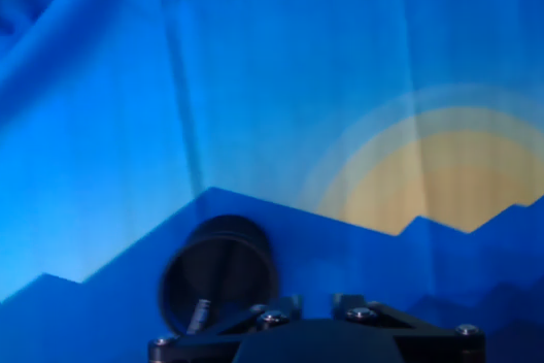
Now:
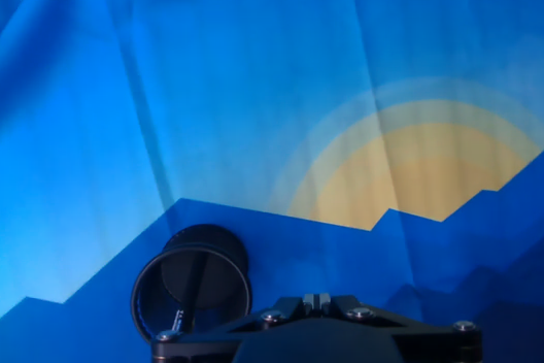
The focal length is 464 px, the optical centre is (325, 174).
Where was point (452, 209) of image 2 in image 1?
[482, 221]
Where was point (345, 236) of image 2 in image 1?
[371, 239]
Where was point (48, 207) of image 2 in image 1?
[77, 186]
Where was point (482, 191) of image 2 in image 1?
[513, 205]
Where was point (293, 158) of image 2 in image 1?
[325, 156]
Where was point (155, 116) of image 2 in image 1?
[192, 102]
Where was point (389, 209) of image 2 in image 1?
[418, 216]
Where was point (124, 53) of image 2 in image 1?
[166, 36]
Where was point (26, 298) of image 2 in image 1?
[43, 275]
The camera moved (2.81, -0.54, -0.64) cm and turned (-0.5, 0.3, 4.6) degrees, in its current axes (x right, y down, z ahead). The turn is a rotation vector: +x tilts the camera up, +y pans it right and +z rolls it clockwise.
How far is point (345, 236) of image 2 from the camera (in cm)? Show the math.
Match in image 1: (371, 239)
Lens distortion: small
With the camera's turn undone = (371, 239) rotated by (0.5, -0.3, -4.6) degrees = (373, 231)
Shift in x = 373 - 345 = 28 px
Pixels from centre = 373 - 325 = 48 px
Depth = (focal length * move right - pixels from centre * move ahead) / shift = (464 * 2.81 - 48 * (-0.64)) / 28 = (1303.84 - (-30.72)) / 28 = 1334.56 / 28 = 47.7 cm
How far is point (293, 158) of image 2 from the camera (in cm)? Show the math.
Match in image 1: (325, 156)
Lens distortion: small
With the camera's turn undone = (325, 156) rotated by (0.5, -0.3, -4.6) degrees = (321, 152)
Shift in x = 321 - 293 = 28 px
Pixels from centre = 321 - 325 = -4 px
Depth = (focal length * move right - pixels from centre * move ahead) / shift = (464 * 2.81 - (-4) * (-0.64)) / 28 = (1303.84 - 2.56) / 28 = 1301.28 / 28 = 46.5 cm
